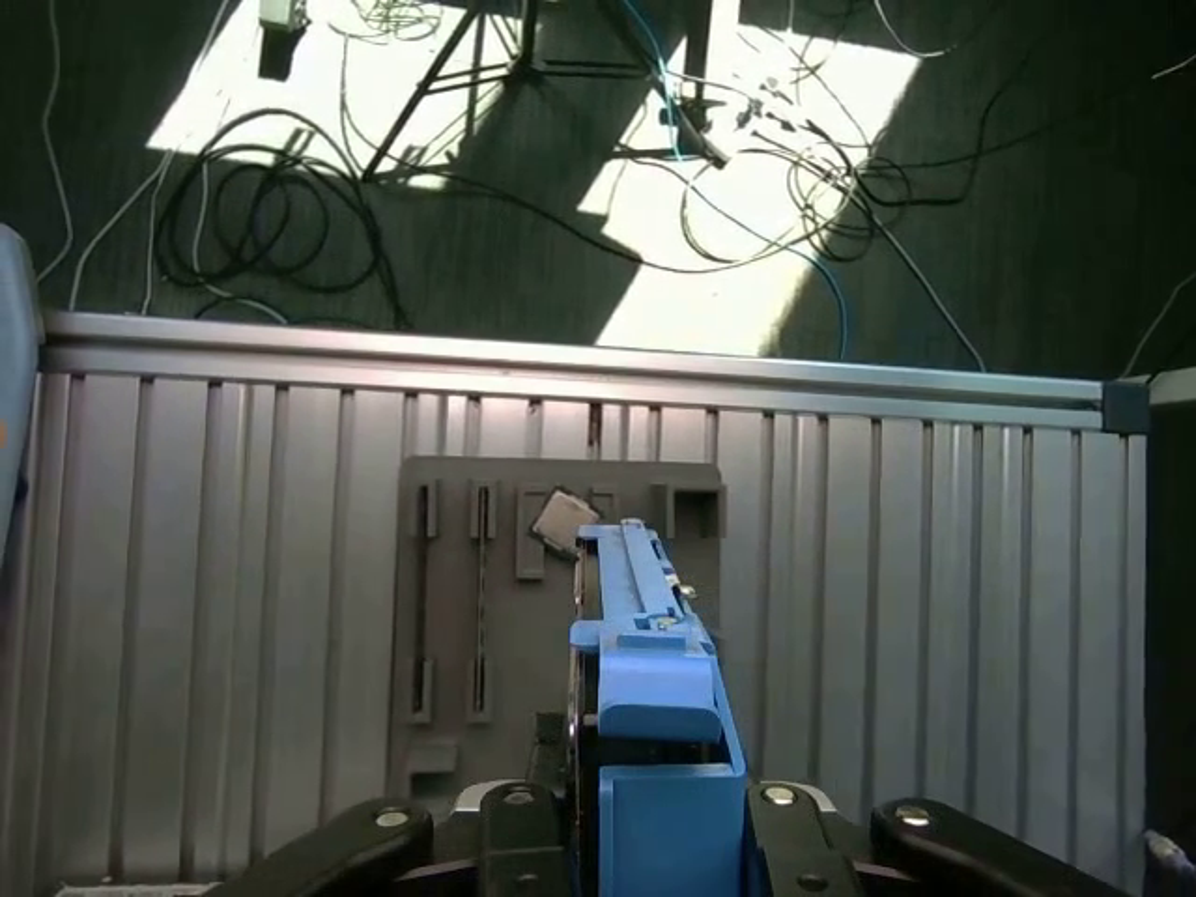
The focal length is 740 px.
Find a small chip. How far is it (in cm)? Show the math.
Position in the image: (574, 509)
Edges: (549, 546), (580, 499)
Span in the image = √((580 - 549)² + (546 - 499)²) = 56 px
Actual span ≈ 3.5 cm
Depth = focal length · actual span / span in the image = 740 · 3.5 / 56 = 46.2 cm
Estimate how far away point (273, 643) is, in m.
0.454
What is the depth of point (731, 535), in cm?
50.1
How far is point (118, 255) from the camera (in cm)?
124.0
